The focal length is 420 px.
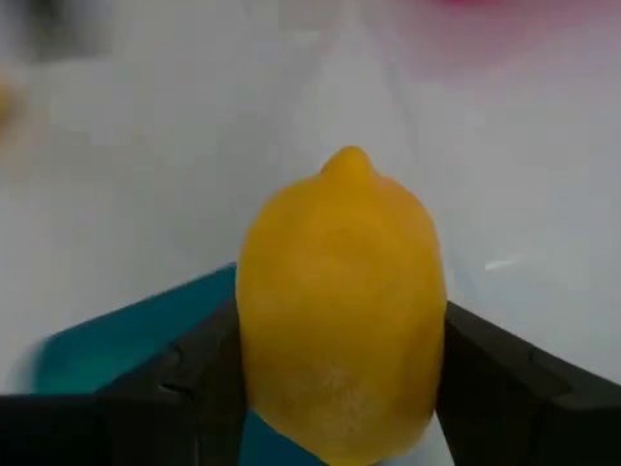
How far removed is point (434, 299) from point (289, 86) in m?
0.198

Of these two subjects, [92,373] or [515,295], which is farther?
[515,295]

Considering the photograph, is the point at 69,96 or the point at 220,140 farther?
the point at 69,96

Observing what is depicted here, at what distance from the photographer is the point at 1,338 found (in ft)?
0.799

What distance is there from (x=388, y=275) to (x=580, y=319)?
0.174 metres

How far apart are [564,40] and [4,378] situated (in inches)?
14.61

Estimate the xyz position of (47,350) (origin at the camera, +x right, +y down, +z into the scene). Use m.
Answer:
(-0.110, 0.049, 0.171)

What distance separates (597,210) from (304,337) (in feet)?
0.658

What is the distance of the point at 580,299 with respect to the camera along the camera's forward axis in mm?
205

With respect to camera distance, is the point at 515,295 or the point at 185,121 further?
the point at 185,121

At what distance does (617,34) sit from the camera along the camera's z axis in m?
0.228

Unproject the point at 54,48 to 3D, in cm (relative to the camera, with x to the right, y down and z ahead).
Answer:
(-17.5, -12.6, 28.1)

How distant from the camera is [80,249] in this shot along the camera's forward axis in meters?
0.247

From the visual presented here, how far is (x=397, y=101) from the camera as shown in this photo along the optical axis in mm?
238

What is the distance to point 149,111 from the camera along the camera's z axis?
10.24 inches

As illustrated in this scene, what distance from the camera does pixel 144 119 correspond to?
259 millimetres

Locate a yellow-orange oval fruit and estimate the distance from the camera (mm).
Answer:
[337, 312], 76 mm

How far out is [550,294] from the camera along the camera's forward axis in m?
0.207
